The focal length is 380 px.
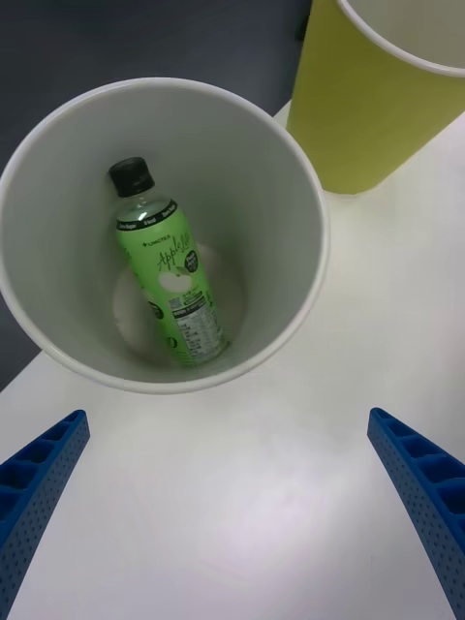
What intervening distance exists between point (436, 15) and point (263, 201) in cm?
27.9

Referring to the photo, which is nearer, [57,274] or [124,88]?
[124,88]

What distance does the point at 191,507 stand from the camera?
0.415 m

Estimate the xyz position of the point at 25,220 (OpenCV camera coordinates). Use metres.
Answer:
(-0.135, -0.060, 0.248)

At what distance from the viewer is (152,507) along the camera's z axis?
1.349ft

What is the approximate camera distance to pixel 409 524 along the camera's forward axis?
43.1cm

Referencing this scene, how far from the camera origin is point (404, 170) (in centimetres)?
53.2

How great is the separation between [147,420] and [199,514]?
0.382ft

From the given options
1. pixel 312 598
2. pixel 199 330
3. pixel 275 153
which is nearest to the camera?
pixel 275 153

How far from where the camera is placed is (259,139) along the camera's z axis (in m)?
0.272

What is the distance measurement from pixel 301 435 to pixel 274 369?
0.082 m

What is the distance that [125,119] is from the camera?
0.903 ft

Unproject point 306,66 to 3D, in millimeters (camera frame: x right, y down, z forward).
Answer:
(76, -247, 379)

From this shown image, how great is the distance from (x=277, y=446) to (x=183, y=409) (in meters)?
0.116

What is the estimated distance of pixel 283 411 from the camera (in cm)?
44.6

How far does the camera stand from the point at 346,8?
279mm

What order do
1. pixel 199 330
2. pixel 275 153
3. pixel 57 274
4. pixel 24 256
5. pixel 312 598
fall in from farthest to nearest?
pixel 312 598 → pixel 199 330 → pixel 57 274 → pixel 275 153 → pixel 24 256

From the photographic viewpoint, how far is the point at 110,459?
41.7 centimetres

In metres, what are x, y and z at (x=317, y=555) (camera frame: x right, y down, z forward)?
(0.095, 0.269, 0.415)

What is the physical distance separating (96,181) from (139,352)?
0.656 ft

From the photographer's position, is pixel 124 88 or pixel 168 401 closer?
pixel 124 88

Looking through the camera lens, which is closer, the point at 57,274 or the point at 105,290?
the point at 57,274

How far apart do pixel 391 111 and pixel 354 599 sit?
498 millimetres
